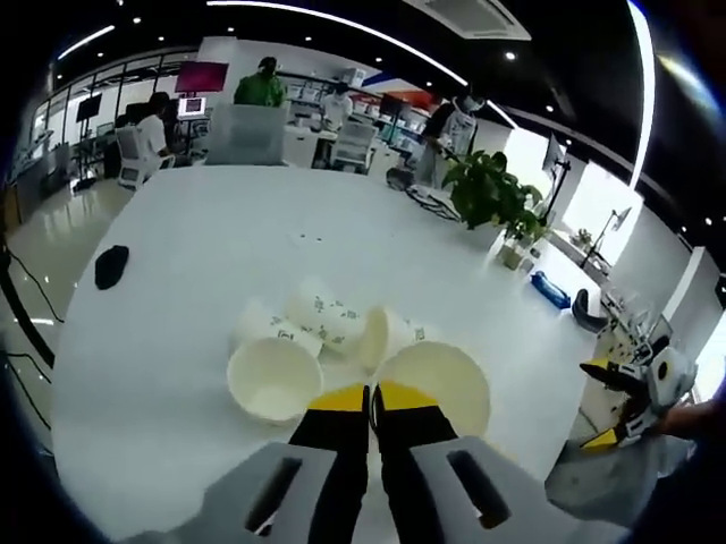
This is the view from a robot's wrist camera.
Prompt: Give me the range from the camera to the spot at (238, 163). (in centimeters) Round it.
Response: Approximately 114 centimeters.

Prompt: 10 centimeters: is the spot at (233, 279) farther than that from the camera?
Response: yes

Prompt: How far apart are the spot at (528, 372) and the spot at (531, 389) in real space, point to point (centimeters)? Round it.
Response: Somewhere around 4 centimeters.

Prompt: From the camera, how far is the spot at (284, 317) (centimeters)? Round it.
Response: About 25 centimeters.

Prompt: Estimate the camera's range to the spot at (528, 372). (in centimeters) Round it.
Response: The camera is 34 centimeters from the spot at (528, 372).

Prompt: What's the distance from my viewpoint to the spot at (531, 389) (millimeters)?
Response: The spot at (531, 389) sits about 306 millimeters away.

